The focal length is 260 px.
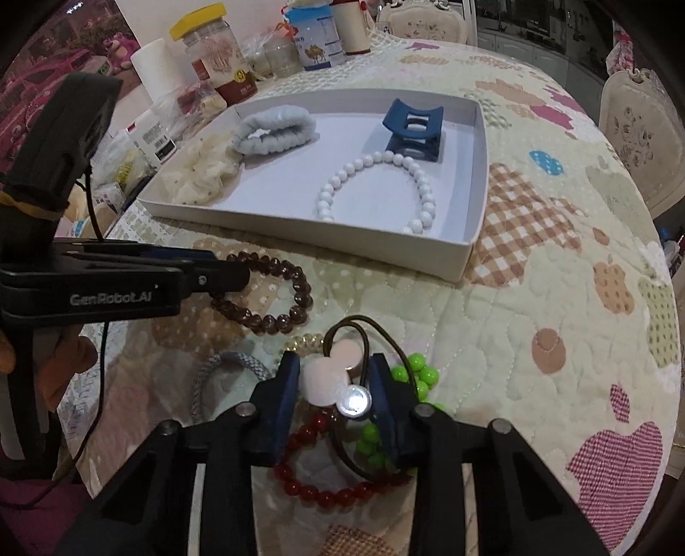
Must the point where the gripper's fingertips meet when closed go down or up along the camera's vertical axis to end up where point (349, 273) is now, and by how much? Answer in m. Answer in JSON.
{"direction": "up", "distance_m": 0.048}

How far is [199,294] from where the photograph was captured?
0.582 feet

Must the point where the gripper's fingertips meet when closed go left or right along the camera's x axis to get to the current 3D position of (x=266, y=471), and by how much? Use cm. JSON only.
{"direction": "left", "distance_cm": 3.5}

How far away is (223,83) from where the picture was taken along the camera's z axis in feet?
1.209

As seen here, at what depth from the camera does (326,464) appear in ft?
0.354

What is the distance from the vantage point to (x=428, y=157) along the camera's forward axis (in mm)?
186

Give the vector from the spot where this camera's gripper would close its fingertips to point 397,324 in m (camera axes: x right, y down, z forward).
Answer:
(0.034, -0.020, 0.005)

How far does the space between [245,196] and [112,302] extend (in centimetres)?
17.4

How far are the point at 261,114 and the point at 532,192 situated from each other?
0.838ft

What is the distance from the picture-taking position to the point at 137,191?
0.311 meters

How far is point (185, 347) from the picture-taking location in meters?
0.159

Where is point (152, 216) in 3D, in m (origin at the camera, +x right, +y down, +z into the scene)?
(-0.220, -0.095, 0.260)

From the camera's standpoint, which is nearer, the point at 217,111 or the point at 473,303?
the point at 473,303

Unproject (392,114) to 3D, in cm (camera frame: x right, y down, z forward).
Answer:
(5.3, -15.1, 18.0)

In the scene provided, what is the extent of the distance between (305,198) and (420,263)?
10.6 cm

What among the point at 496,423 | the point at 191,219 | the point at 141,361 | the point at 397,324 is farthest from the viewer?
the point at 191,219

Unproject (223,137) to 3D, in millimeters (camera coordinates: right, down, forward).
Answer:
(-124, -180, 248)

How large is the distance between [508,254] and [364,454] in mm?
142

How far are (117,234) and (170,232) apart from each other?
0.139m

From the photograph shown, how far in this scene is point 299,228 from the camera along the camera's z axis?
15.2 cm

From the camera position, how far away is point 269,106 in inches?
11.41

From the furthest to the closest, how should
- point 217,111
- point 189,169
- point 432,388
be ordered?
1. point 217,111
2. point 189,169
3. point 432,388

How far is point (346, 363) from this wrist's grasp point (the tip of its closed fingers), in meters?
0.016

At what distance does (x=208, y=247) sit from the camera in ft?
0.651

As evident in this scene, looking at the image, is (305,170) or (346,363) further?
(305,170)

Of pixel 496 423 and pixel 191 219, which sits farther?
pixel 191 219

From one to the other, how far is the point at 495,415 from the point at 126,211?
0.484m
